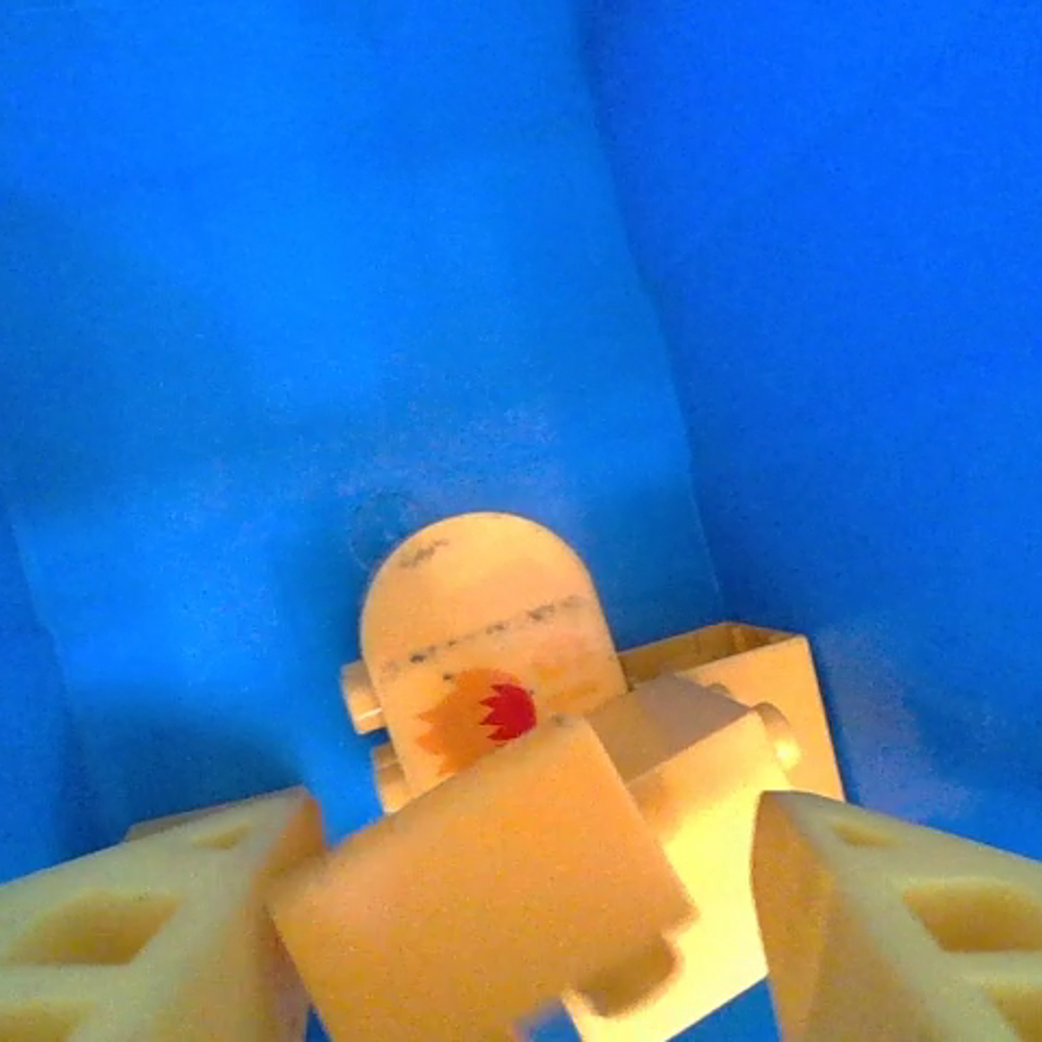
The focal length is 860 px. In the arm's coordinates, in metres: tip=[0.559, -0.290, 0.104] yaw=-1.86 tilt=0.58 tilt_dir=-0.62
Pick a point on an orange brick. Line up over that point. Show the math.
Orange brick: pixel (472, 891)
Going straight down, the gripper lands at: (534, 842)
Error right in the picture ≈ -0.009 m
Error up in the picture ≈ 0.001 m
Picture right, in the arm's axes = (cos(yaw), sin(yaw)) = (cos(-1.86), sin(-1.86)) = (-0.285, -0.958)
Picture up, in the arm's axes = (-sin(yaw), cos(yaw)) = (0.958, -0.285)
Move = error right × picture right + error up × picture up = -0.009 × (-0.285, -0.958) + 0.001 × (0.958, -0.285) = (0.004, 0.008) m
New position = tip + move = (0.559, -0.290) + (0.004, 0.008) = (0.563, -0.282) m
Length of the move = √(0.004² + 0.008²) = 0.009 m
Lined up before moving (within 0.02 m)? 0.009 < 0.02, so yes
